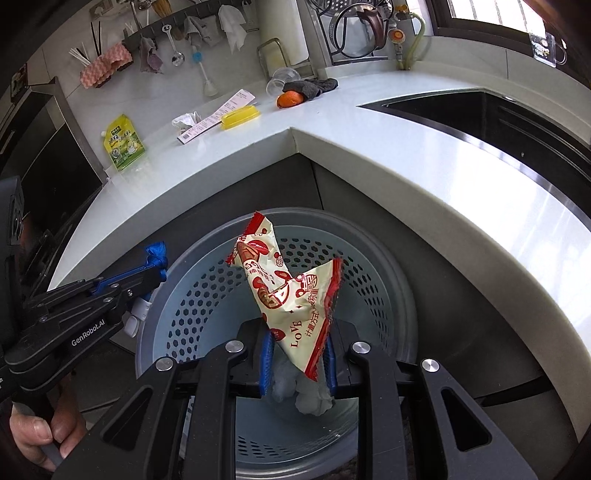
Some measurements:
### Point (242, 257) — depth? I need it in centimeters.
11.2

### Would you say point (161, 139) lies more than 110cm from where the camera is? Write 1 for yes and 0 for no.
0

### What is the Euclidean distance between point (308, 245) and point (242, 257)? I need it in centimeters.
15.8

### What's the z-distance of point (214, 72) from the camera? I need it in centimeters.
54.7

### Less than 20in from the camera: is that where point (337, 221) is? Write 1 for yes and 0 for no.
1

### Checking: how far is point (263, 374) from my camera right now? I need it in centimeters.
6.9

